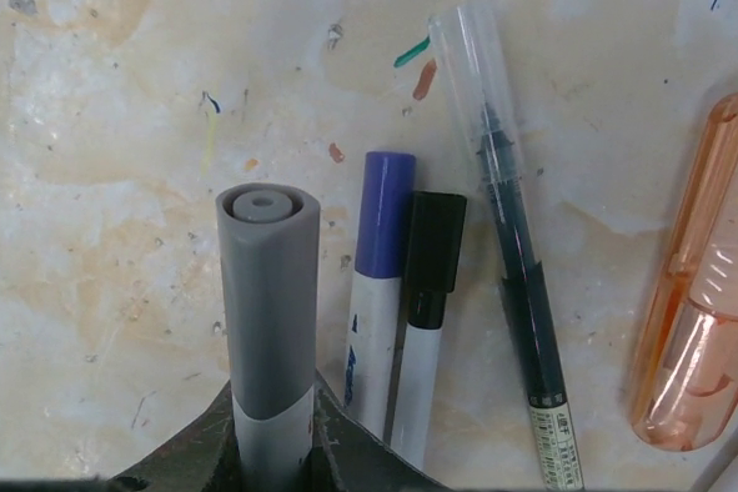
<question>Judging by depth from the camera, is the grey pen cap at (x=265, y=212) farther or closer than the white pen at (x=391, y=165)?</question>
<answer>closer</answer>
<question>Can you confirm whether the grey pen cap at (x=265, y=212) is wider than 1 in? Answer yes or no.</question>
<answer>No.</answer>
<question>The white pen at (x=391, y=165) is the destination. Which way should the grey pen cap at (x=265, y=212) be pushed: left or right?</question>
<answer>right</answer>
